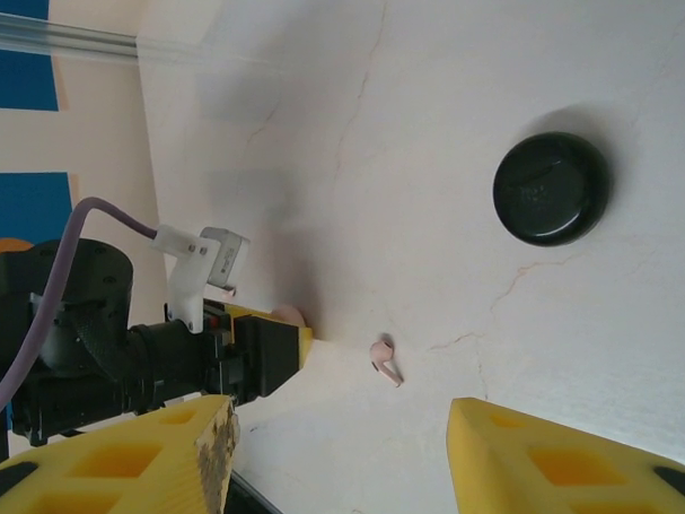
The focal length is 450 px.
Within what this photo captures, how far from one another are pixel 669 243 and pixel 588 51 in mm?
85

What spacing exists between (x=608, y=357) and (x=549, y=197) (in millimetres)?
75

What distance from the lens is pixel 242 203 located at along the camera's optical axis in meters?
0.48

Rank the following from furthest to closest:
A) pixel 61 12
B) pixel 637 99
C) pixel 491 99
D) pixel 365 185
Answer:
pixel 61 12
pixel 365 185
pixel 491 99
pixel 637 99

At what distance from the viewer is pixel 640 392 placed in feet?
0.60

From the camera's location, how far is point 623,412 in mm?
190

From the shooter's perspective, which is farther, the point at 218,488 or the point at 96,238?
the point at 96,238

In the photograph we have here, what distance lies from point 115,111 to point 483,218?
80.9 centimetres

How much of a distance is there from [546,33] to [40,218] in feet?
2.65

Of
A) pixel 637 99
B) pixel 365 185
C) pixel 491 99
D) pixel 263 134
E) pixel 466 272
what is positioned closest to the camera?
pixel 637 99

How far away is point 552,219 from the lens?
186 mm

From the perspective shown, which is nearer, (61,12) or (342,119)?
(342,119)

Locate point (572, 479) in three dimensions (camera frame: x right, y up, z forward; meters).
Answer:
(0.036, -0.035, 0.069)

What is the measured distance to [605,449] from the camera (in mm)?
69

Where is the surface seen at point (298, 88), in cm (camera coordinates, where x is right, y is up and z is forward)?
(-3.7, 13.9, 36.6)

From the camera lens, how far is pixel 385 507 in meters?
0.34

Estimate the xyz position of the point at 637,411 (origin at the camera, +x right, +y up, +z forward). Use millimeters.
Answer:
(123, -65, 186)

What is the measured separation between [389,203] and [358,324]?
9.8 centimetres

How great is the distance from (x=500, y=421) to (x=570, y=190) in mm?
131

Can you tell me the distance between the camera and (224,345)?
0.31 metres

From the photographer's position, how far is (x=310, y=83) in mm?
350

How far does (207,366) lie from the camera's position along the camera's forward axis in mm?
310

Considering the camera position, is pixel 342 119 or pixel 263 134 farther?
pixel 263 134
